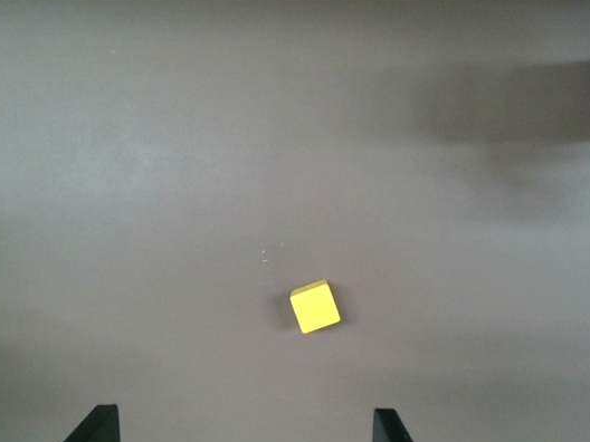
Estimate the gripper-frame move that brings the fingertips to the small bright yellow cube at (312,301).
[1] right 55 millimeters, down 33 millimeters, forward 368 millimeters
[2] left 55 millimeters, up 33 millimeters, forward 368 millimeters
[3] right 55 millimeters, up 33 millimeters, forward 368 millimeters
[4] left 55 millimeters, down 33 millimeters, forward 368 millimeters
1
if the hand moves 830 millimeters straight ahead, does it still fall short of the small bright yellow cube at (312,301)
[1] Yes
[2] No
2
